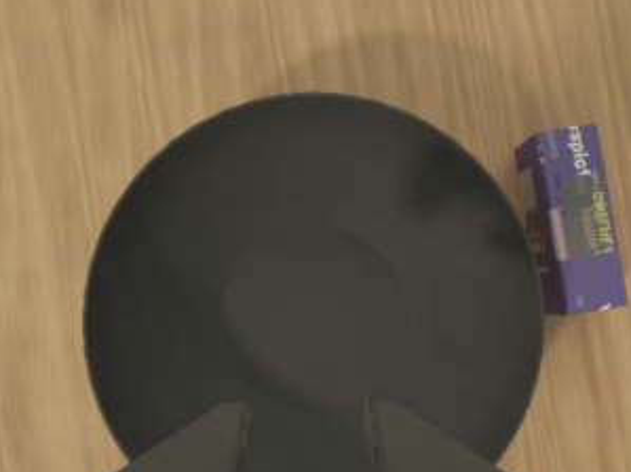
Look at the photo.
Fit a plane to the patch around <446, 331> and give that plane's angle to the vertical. roughly 54 degrees
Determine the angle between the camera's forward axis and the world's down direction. roughly 7 degrees
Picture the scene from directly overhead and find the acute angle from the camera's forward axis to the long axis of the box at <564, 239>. roughly 6 degrees
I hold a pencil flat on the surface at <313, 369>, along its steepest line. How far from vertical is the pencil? roughly 90 degrees
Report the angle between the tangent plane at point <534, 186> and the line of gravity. roughly 1 degree
